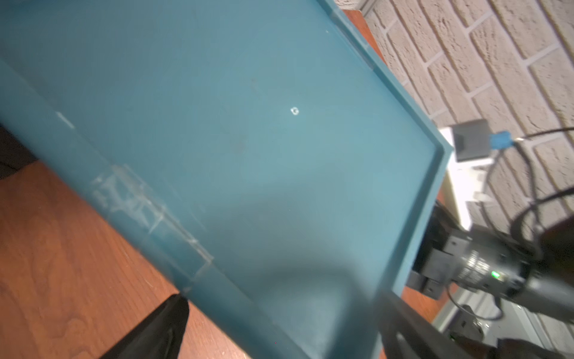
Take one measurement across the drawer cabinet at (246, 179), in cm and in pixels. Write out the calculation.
Actual size ≈ 20.4 cm
Edge pixels: (62, 179), (441, 179)
Apparent size = 441 - 62 = 379 px
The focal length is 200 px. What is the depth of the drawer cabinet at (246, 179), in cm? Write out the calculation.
Distance from the camera = focal length · actual size / apparent size = 200 · 20.4 / 379 = 10.8 cm
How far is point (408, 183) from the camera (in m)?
0.142
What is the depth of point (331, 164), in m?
0.119
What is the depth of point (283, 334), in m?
0.076
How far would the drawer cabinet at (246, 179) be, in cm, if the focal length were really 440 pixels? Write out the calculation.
Distance from the camera = focal length · actual size / apparent size = 440 · 20.4 / 379 = 23.7 cm
